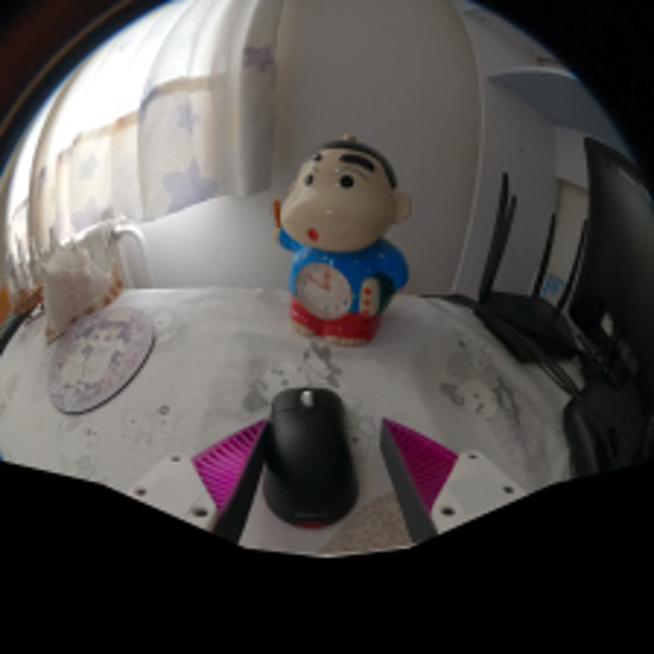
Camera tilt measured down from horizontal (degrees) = 38°
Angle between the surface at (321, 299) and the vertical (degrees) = 2°
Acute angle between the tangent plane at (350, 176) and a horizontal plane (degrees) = 64°
